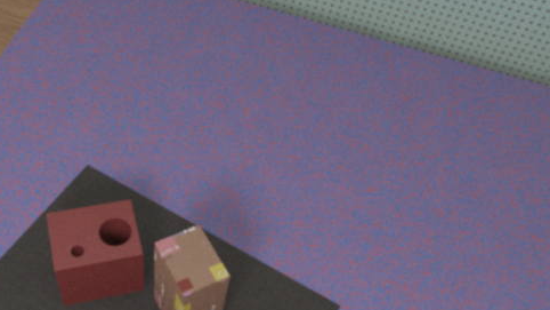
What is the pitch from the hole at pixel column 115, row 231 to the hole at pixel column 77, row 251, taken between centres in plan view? ~0.038 meters
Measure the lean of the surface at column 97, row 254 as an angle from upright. ~90°
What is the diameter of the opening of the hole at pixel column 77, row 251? ~0.012 meters
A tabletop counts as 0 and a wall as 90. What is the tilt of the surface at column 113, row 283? ~90°
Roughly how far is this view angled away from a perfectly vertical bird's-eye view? ~40°
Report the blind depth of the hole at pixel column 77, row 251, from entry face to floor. ~0.016 meters
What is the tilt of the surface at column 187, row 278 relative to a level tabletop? ~0°
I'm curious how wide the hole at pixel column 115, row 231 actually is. ~0.030 meters
